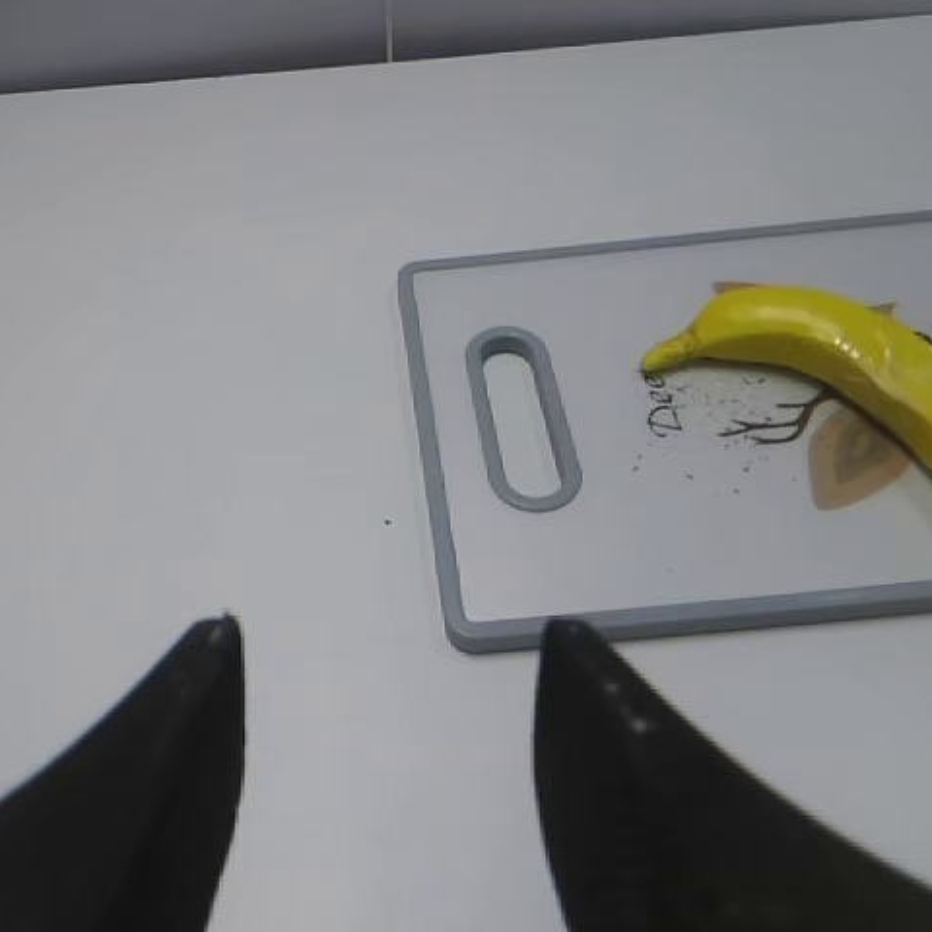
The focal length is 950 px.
The arm's lateral step to align the jaws with the banana is 19.4 cm to the right.
For the fingertips to be even with the banana, the arm must advance 31.3 cm.
